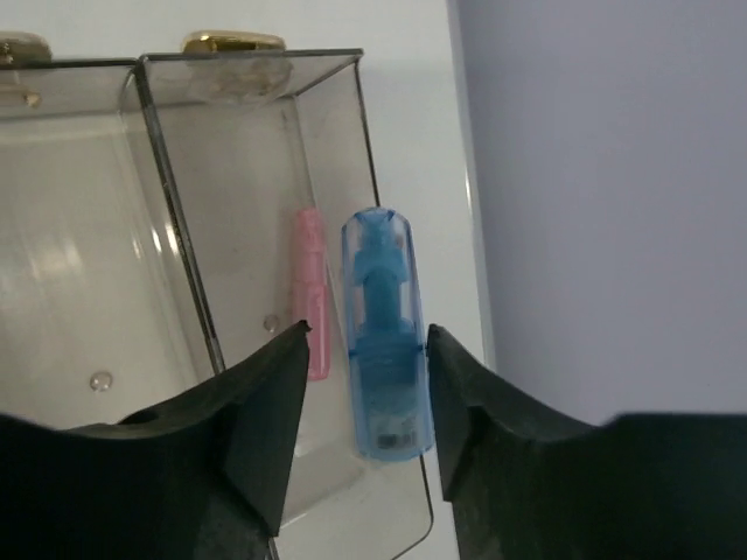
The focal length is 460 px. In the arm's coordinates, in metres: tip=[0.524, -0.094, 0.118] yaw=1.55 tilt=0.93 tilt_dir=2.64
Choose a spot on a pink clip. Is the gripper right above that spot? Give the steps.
Pink clip: at (309, 263)
Going straight down, the gripper lands at: (365, 335)
Gap right in the picture ≈ 0.022 m, after correcting for the viewing angle (in raw pixels, the point is left of the landing spot)
Gap up in the picture ≈ 0.018 m
Picture right, in the arm's axes = (cos(yaw), sin(yaw)) = (cos(1.55), sin(1.55)) = (0.021, 1.000)
Picture up, in the arm's axes = (-sin(yaw), cos(yaw)) = (-1.000, 0.021)
Move = gap right · picture right + gap up · picture up = 0.022 · (0.021, 1.000) + 0.018 · (-1.000, 0.021) = (-0.018, 0.022) m
Target = tip + move = (0.524, -0.094) + (-0.018, 0.022) = (0.506, -0.072) m
Distance to move = √((-0.018)² + 0.022²) = 0.028 m
Lined up (within 0.02 m)? 0.028 ≥ 0.02, so no
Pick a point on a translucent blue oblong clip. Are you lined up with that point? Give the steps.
Translucent blue oblong clip: at (379, 274)
Going straight down, the gripper lands at: (365, 335)
Gap right in the picture ≈ -0.001 m
Gap up in the picture ≈ 0.021 m
Picture right, in the arm's axes = (cos(yaw), sin(yaw)) = (cos(1.55), sin(1.55)) = (0.021, 1.000)
Picture up, in the arm's axes = (-sin(yaw), cos(yaw)) = (-1.000, 0.021)
Move = gap right · picture right + gap up · picture up = -0.001 · (0.021, 1.000) + 0.021 · (-1.000, 0.021) = (-0.021, -0.001) m
Target = tip + move = (0.524, -0.094) + (-0.021, -0.001) = (0.503, -0.095) m
Distance to move = √((-0.021)² + (-0.001)²) = 0.021 m
Lined up (within 0.02 m)? 0.021 ≥ 0.02, so no
